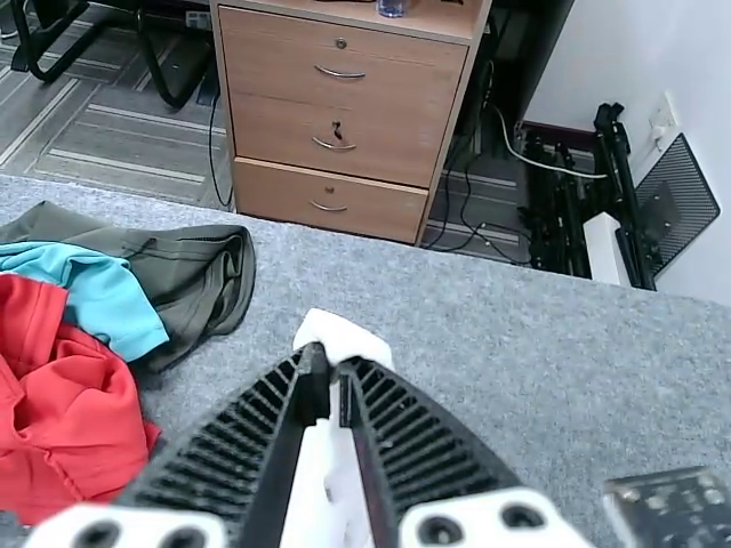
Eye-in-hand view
Tell me: point (320, 188) or point (94, 62), which is nearer the camera?
Point (320, 188).

Tell me: point (318, 158) or point (587, 140), which is nearer the camera?
Point (318, 158).

Tell me: point (696, 233) or point (197, 467), which is nearer the camera?
Point (197, 467).

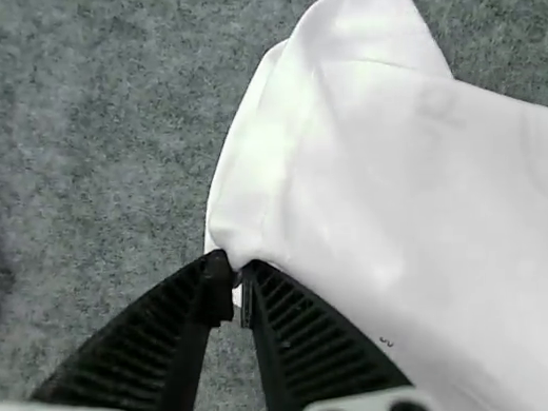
Tell me: point (63, 395) or point (437, 241), which is nearer the camera?
Point (63, 395).

